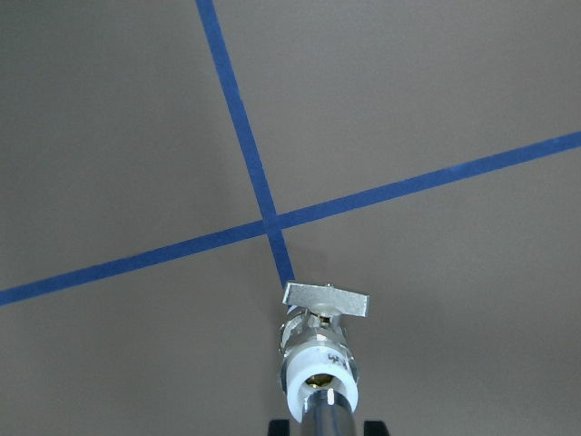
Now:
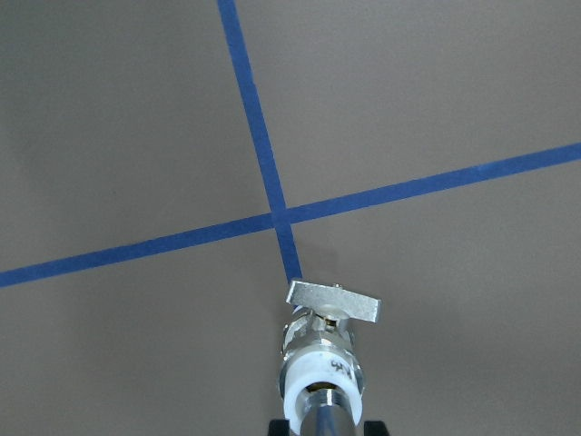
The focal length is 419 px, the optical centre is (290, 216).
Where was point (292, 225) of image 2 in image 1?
[283, 230]
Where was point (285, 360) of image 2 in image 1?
[285, 356]
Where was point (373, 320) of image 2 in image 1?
[363, 314]
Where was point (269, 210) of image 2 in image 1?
[260, 217]
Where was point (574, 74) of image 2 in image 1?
[534, 80]
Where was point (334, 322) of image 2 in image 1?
[328, 319]
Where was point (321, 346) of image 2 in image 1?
[317, 341]
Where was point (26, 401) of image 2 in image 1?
[33, 414]
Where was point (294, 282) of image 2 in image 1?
[289, 283]
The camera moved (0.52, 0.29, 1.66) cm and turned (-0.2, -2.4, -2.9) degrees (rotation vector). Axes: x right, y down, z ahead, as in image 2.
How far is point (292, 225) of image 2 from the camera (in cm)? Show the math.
Match in image 1: (283, 230)
Lens distortion: small
With the camera's turn undone = (283, 230) rotated by (0.2, 2.4, 2.9) degrees = (300, 229)
Shift in x = 300 - 292 = 8 px, too small to triangulate
Depth by eye ~ 26.2 cm
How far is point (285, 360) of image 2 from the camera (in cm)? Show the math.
Match in image 1: (285, 356)
Lens distortion: small
With the camera's turn undone = (285, 356) rotated by (0.2, 2.4, 2.9) degrees = (296, 354)
Shift in x = 296 - 285 = 11 px
Pixels from centre = 296 - 290 = 6 px
Depth = (focal length * move right - pixels from centre * move ahead) / shift = (419 * 0.52 - 6 * 1.66) / 11 = (217.88 - 9.96) / 11 = 207.92 / 11 = 18.9 cm
